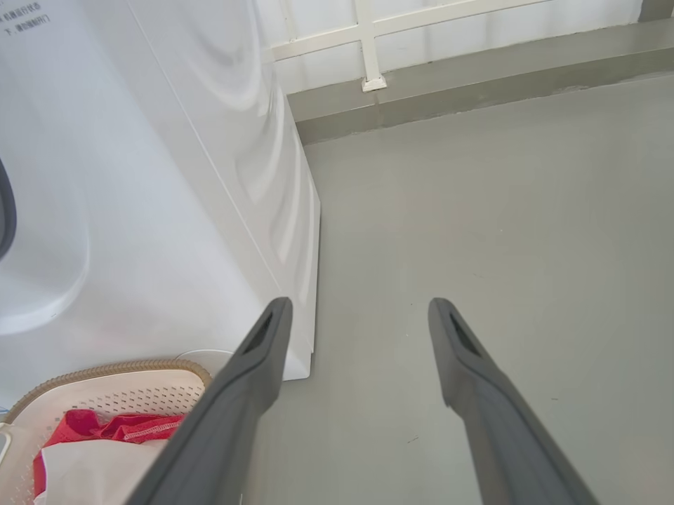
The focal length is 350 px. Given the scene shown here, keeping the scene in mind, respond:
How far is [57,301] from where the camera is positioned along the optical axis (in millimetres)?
381

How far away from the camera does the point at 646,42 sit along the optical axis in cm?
95.0

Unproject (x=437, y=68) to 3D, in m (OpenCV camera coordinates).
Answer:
(0.325, -0.594, 1.145)

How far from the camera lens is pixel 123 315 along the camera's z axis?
378 millimetres

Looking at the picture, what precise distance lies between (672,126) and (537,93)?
0.343m

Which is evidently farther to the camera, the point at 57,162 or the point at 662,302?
the point at 662,302

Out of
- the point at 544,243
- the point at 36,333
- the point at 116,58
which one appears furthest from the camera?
the point at 544,243

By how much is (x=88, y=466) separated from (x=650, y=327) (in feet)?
2.362

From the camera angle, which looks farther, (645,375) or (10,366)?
(10,366)

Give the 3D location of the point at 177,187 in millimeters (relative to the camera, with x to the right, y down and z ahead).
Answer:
(-124, -50, 275)

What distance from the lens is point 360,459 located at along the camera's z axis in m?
0.417

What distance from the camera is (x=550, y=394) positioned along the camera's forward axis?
1.377ft

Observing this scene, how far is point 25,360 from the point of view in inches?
17.36

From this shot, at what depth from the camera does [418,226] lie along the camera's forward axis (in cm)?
72.2

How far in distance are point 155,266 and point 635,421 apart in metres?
0.562

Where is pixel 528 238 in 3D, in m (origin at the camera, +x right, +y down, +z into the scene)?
(0.353, -0.026, 0.627)

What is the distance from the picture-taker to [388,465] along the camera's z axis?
40.5cm

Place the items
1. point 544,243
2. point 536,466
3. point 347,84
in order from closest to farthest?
point 536,466 < point 544,243 < point 347,84

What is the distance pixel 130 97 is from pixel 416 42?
3.799 feet

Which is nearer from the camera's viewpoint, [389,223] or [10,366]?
[10,366]

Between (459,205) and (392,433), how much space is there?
1.627 ft

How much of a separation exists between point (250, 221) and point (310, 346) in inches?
9.21

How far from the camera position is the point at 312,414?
1.566 feet
